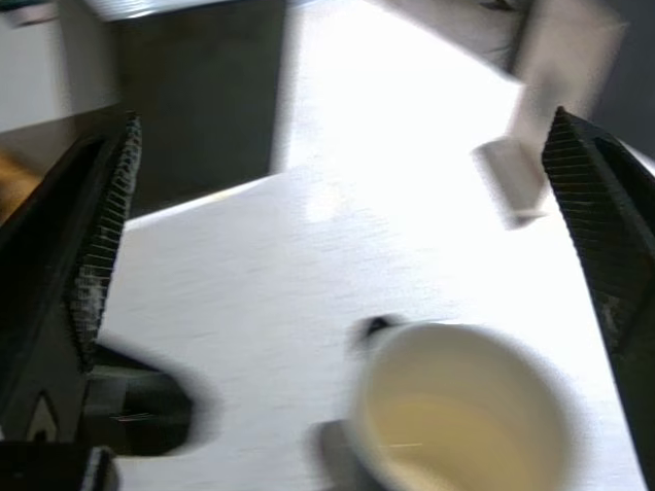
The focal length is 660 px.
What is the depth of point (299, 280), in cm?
43.2
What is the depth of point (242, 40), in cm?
45.8
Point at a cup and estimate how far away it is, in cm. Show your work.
Location: (457, 428)
Edge pixels: (347, 416), (567, 421)
Span in pixels = sqrt((567 - 347)**2 + (421 - 416)**2) = 220 px
Real span ~ 8.8 cm
Distance from the camera = focal length * real span / span in pixels = 660 * 8.8 / 220 = 26.4 cm
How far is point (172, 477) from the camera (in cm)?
31.4
